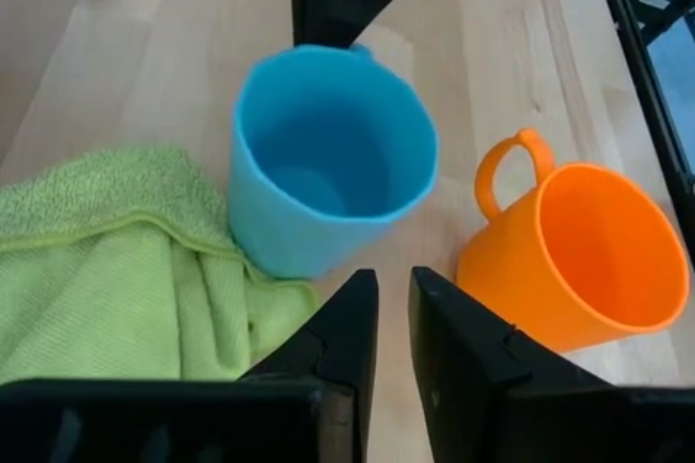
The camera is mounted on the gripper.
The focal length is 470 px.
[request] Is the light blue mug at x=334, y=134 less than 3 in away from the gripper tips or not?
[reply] No.
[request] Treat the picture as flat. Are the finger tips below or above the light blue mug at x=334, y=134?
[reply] Below.
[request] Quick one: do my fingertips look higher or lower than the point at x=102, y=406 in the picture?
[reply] Higher.
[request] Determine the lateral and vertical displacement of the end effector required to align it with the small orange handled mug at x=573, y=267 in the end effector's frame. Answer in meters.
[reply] Right 0.122 m and down 0.074 m.
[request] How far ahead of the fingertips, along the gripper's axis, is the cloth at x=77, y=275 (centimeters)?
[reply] 8.7 cm.
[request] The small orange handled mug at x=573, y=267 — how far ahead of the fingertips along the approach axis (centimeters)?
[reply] 15.4 cm.
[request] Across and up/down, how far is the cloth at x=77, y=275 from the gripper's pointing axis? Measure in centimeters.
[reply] Left 13.1 cm and down 4.4 cm.
